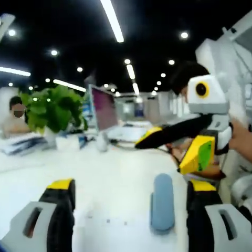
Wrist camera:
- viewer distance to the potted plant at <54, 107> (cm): 36.0
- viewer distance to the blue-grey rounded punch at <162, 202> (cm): 8.3
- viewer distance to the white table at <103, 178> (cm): 20.6
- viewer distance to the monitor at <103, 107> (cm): 60.0
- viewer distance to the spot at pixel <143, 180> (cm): 19.3
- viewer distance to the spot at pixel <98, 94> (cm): 55.8
